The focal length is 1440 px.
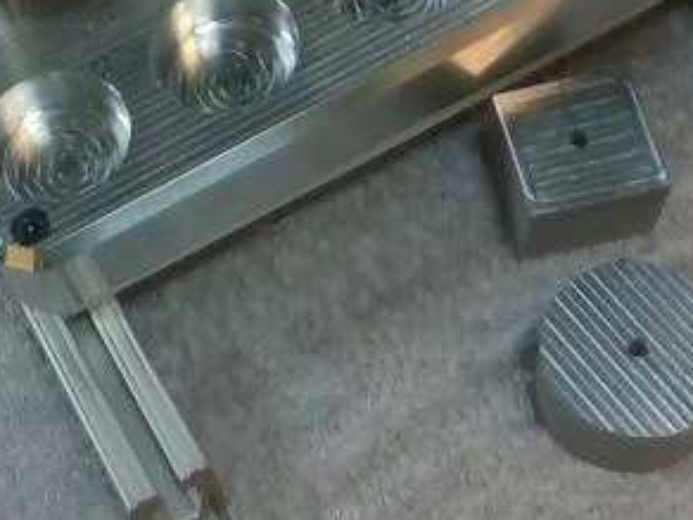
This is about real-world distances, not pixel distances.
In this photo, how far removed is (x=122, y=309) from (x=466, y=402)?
0.103 metres

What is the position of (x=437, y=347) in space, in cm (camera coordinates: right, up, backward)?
(2.6, -2.5, -41.2)

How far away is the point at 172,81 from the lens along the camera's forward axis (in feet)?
1.274

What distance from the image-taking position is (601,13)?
1.372ft

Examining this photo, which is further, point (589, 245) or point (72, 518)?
point (589, 245)

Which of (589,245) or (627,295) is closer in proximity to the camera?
(627,295)

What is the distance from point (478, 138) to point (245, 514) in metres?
0.134

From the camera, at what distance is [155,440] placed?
0.380m

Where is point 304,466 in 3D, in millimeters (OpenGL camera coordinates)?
(-11, -57, -398)

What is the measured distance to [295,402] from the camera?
0.406 meters

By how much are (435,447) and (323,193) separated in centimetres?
8.5

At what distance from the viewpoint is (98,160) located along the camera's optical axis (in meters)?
0.381

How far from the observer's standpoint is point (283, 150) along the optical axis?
38.6 cm

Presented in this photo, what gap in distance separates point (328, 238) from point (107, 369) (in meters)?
0.079

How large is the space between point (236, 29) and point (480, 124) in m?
0.085

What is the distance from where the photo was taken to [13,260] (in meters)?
0.368

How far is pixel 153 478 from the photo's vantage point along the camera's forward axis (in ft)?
1.234

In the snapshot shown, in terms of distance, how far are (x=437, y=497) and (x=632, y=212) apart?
9.5cm

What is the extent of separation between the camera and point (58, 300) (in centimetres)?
38.7

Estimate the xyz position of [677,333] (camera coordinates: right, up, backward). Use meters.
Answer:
(0.085, -0.019, -0.381)
